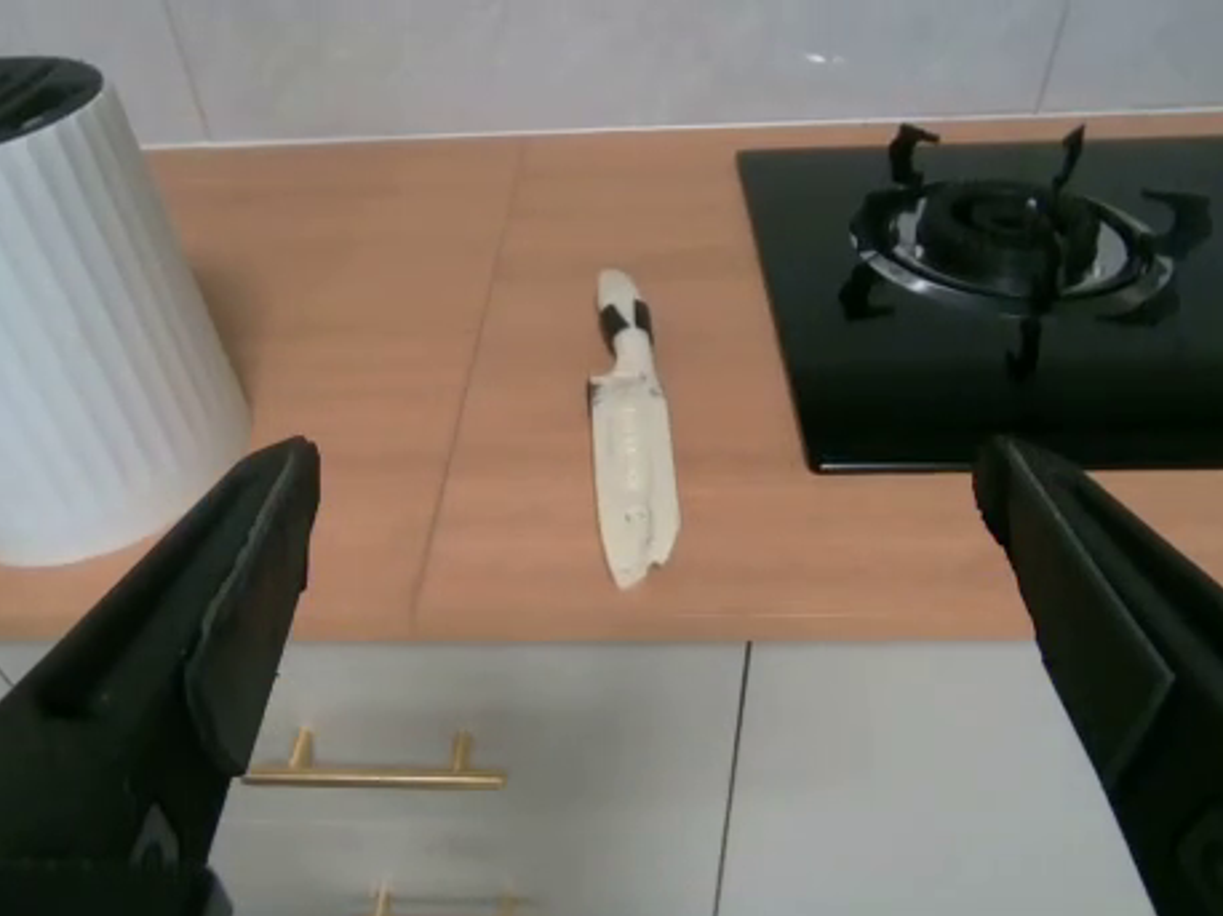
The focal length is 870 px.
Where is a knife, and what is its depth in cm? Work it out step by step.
Position in the image: (631, 463)
Opposite edges: (590, 431), (669, 423)
Size in pixels = √((669 - 590)² + (431 - 423)²) = 79 px
Real size ≈ 4.3 cm
Depth = focal length · real size / size in pixels = 870 · 4.3 / 79 = 47.4 cm
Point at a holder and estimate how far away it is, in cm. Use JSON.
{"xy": [1, 308], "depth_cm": 34.6}
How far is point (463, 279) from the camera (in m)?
0.613
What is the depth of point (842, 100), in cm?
79.3
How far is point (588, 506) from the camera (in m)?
0.430
